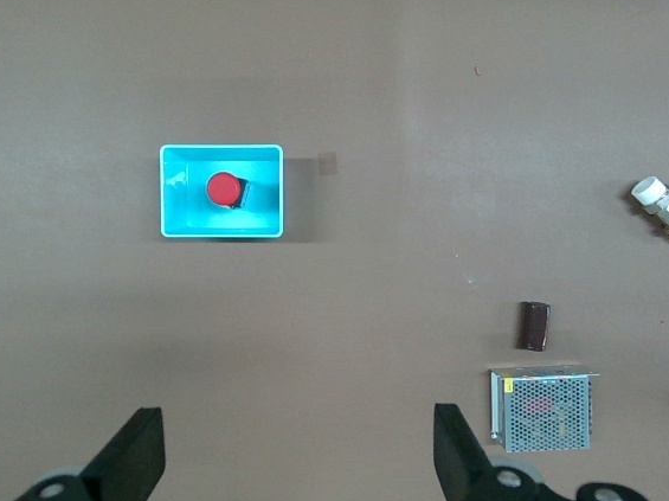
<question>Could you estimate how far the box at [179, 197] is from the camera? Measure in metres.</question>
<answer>0.582 m.</answer>
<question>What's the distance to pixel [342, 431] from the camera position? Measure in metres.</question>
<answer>0.629 m.</answer>
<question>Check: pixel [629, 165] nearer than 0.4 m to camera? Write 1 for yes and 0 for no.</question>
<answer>0</answer>
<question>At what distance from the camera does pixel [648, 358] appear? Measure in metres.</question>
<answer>0.625 m.</answer>
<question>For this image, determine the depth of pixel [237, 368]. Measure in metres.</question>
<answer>0.621 m.</answer>
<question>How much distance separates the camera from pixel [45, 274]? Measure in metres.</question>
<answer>0.609 m.</answer>
